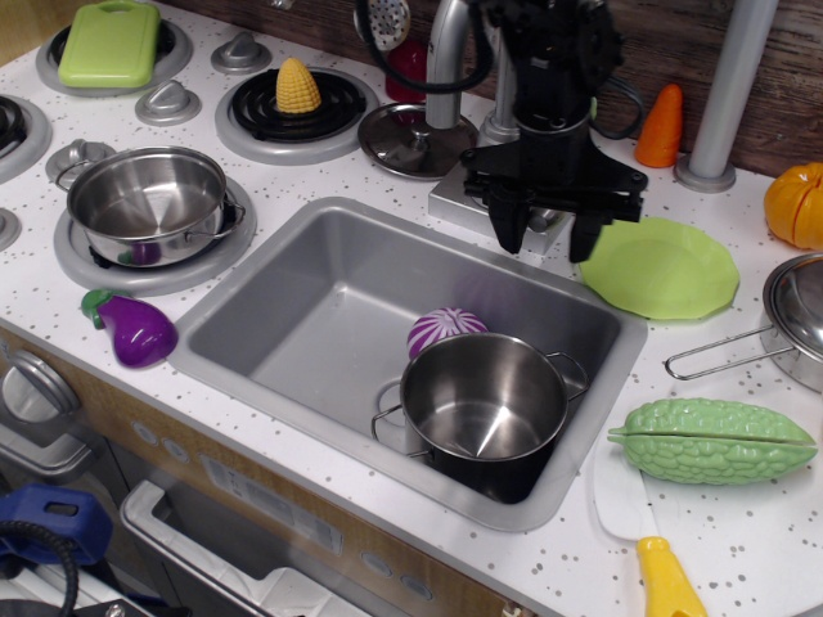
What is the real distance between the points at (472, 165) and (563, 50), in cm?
9.4
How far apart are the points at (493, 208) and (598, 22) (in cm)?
13.5
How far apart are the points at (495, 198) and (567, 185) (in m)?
0.043
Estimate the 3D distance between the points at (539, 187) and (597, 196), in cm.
3.2
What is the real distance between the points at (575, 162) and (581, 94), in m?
0.045
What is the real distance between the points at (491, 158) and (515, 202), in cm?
2.8
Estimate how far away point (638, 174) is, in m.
0.417
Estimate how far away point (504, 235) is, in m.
0.471
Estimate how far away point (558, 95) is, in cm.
37.0
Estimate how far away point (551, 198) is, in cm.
44.3
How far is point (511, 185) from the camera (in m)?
0.449
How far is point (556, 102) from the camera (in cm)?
37.4
